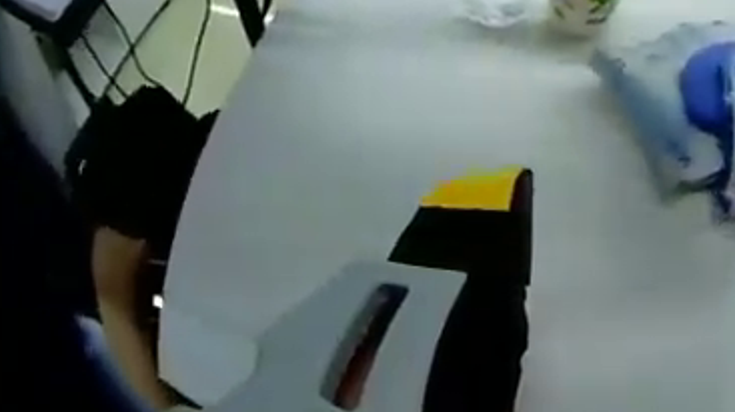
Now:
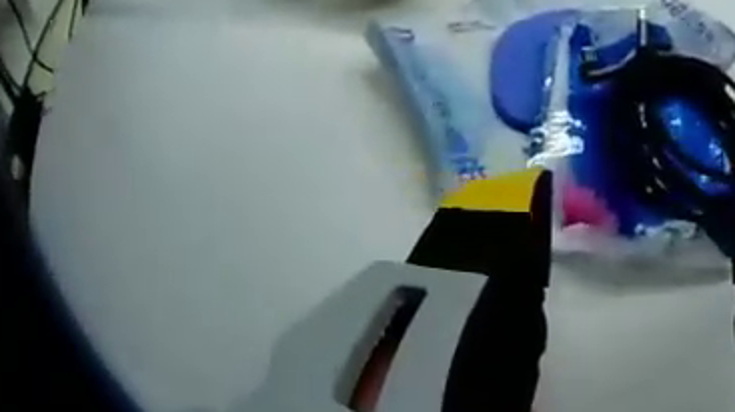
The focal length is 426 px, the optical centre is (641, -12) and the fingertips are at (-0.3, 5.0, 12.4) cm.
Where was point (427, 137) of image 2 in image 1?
[650, 144]
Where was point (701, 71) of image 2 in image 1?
out of view
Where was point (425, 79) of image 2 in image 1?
[643, 98]
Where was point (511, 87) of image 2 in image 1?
[701, 101]
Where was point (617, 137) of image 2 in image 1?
out of view
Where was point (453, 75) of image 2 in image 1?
[658, 94]
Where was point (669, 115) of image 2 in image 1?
out of view
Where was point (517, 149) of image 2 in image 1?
[714, 147]
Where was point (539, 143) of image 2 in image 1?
[731, 141]
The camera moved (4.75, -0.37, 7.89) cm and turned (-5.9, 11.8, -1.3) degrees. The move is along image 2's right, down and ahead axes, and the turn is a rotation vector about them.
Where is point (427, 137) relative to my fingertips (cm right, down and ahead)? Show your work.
Same point in image 1: (650, 144)
Lens distortion: too large to triangulate
Depth ≈ 15.4 cm
Right of the camera ≈ -8.9 cm
Down from the camera ≈ 6.2 cm
Offset = (right, down, depth) − fingertips = (-8.9, 6.2, 15.4) − (-0.3, 5.0, 12.4) = (-8.6, 1.2, 3.0) cm
Between the fingers? no
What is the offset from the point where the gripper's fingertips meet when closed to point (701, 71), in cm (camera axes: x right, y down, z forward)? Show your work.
Same point in image 1: out of view, so can't triangulate
Depth ≈ 24.6 cm
Right of the camera ≈ 3.6 cm
Down from the camera ≈ 4.9 cm
Offset = (right, down, depth) − fingertips = (3.6, 4.9, 24.6) − (-0.3, 5.0, 12.4) = (3.9, -0.1, 12.2) cm
Between the fingers? no
